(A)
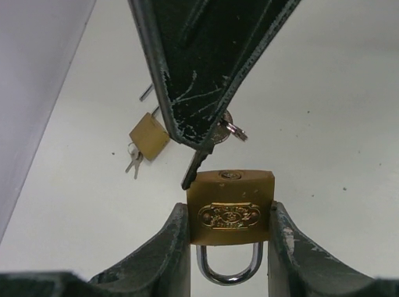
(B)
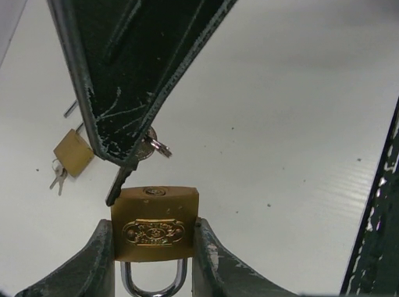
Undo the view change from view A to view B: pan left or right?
left
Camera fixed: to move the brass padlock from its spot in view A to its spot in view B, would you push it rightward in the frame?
no
